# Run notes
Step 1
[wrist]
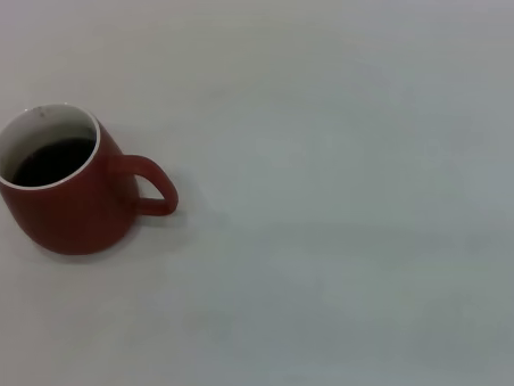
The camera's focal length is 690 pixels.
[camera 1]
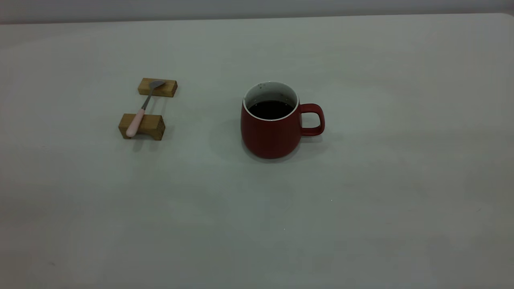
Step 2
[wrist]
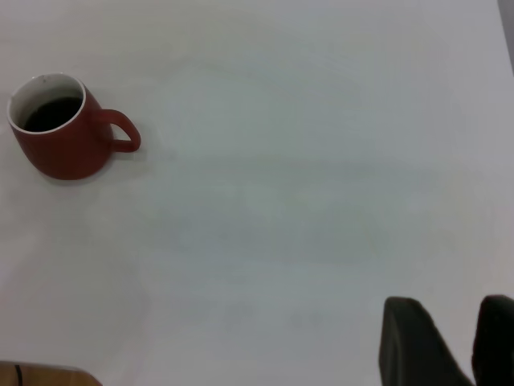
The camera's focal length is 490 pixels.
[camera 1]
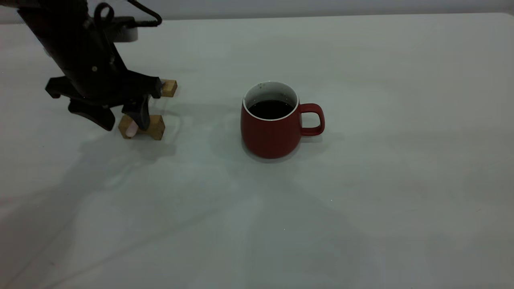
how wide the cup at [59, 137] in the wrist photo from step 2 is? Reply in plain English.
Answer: The cup at [59, 137] in the wrist photo from step 2 is approximately 9.5 cm in width.
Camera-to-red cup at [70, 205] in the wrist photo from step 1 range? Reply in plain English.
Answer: The red cup at [70, 205] in the wrist photo from step 1 lies at roughly 51.5 cm from the camera.
